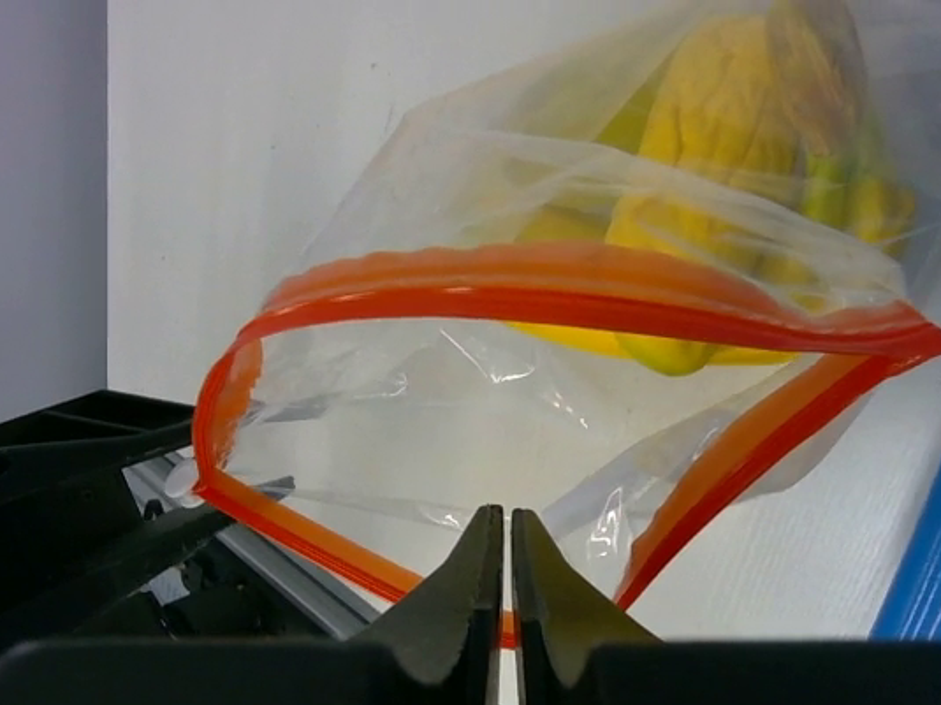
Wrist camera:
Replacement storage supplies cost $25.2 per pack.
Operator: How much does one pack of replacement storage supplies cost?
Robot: $25.2 per pack
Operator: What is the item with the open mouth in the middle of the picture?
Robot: It is a clear plastic zip-top bag.
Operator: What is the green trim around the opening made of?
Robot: The trim around the opening is orange-red rather than green, and it looks like plastic.
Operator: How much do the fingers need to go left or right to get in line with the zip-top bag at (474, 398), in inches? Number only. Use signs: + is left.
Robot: 0.8
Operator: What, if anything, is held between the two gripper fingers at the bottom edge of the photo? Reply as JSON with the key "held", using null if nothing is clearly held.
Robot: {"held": null}
